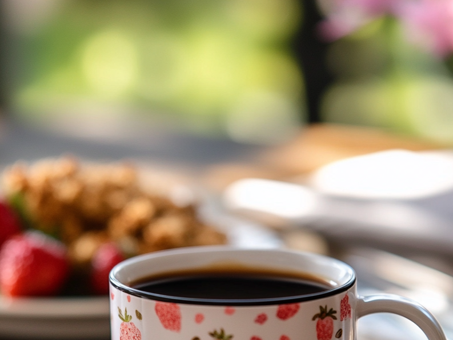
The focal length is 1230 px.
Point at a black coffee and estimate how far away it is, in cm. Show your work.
Location: (231, 286)
Edges: (131, 284), (329, 288)
Span in pixels = sqrt((329 - 131)^2 + (288 - 284)^2) = 198 px
Actual span: about 7.1 cm
Depth = focal length * actual span / span in pixels = 1230 * 7.1 / 198 = 44.1 cm
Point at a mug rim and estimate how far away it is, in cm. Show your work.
Location: (230, 302)
Edges: (109, 275), (355, 281)
Span in pixels = sqrt((355 - 109)^2 + (281 - 275)^2) = 246 px
Actual span: about 8.1 cm
Depth = focal length * actual span / span in pixels = 1230 * 8.1 / 246 = 40.5 cm
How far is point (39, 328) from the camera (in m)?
0.581
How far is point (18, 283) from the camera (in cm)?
58.6
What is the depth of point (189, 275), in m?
0.452
